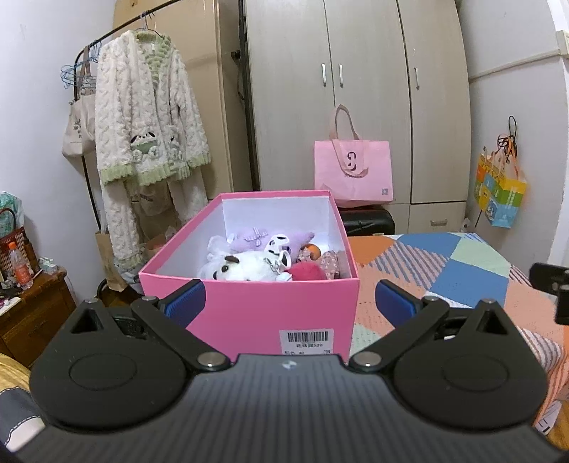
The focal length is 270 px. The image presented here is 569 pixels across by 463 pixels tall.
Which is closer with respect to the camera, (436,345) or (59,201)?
(436,345)

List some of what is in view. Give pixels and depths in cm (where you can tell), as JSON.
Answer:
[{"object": "white dog", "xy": [238, 267], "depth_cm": 28.9}, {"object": "wooden nightstand", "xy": [28, 313]}, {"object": "purple star plush", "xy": [256, 239], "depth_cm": 39.2}, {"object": "patchwork bedspread", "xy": [462, 271], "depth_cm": 37.5}, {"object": "robe", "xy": [145, 125], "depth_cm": 84.8}, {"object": "red fuzzy ball", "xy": [306, 271], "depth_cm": 30.9}]

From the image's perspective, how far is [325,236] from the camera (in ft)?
1.63

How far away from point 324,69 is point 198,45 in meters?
0.65

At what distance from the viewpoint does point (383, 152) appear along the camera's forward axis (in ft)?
3.34

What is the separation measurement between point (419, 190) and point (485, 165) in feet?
1.21

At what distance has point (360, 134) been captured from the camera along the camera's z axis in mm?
1092

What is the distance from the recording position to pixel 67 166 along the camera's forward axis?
3.386 ft

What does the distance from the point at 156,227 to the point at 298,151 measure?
90.6 cm

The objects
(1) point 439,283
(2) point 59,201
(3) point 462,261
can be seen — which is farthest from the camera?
(2) point 59,201

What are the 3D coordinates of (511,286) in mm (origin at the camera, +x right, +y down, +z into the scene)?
(366, 109, 309)

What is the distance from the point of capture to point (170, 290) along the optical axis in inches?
8.87

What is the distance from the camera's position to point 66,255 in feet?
3.41

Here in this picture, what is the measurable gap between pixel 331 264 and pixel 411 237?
273 mm

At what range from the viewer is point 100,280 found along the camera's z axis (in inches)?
49.82

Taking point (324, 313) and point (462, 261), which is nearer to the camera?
point (324, 313)

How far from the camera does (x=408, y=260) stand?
43.5 cm

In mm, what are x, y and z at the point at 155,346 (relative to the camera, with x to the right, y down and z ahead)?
(-37, 35, 62)
